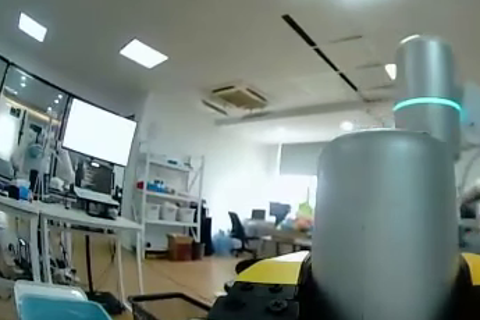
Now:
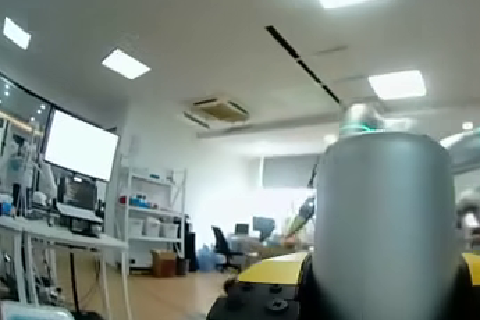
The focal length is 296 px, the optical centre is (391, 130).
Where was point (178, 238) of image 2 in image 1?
[195, 223]
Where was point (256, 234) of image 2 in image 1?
[272, 219]
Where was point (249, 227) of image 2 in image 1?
[266, 213]
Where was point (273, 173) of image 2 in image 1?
[290, 159]
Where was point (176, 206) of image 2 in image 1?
[193, 191]
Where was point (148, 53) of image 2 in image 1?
[163, 43]
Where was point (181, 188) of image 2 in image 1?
[199, 173]
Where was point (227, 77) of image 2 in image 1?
[244, 65]
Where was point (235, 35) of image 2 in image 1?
[252, 24]
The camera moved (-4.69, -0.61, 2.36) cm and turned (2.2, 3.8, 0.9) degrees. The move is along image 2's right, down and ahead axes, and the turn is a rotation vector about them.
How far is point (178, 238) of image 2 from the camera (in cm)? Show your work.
In image 1: (195, 223)
Lens distortion: too large to triangulate
Depth by eye ≈ 364.6 cm
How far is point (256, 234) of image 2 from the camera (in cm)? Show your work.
In image 1: (272, 219)
Lens distortion: too large to triangulate
Depth by eye ≈ 530.5 cm
